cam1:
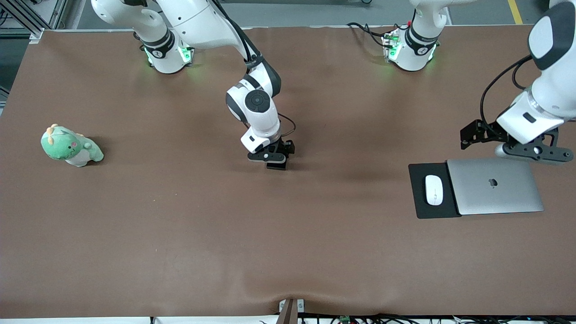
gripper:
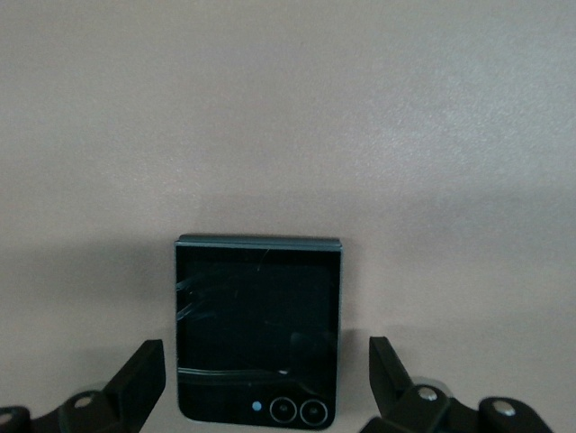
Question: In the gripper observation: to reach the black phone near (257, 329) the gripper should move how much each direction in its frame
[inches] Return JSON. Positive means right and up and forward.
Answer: {"right_in": -0.1, "up_in": 0.6, "forward_in": -0.6}

